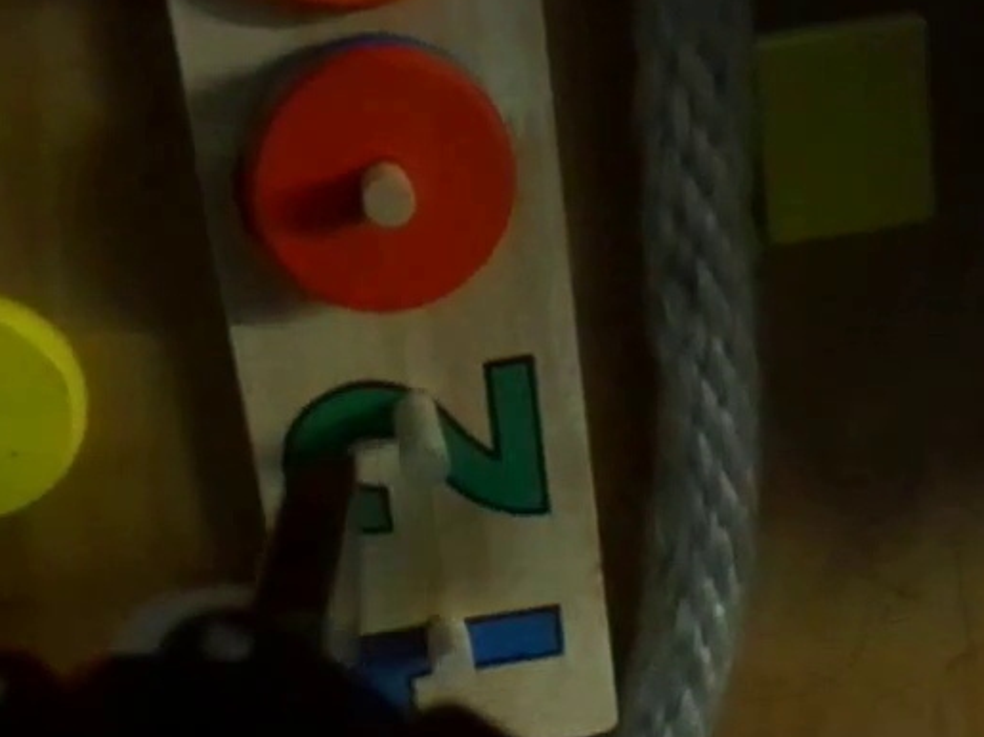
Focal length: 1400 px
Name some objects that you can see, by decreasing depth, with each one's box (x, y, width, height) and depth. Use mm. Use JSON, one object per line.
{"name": "yellow square sticky note", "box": [757, 13, 177, 231], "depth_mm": 214}
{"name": "orange wooden ring", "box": [243, 38, 275, 275], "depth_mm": 180}

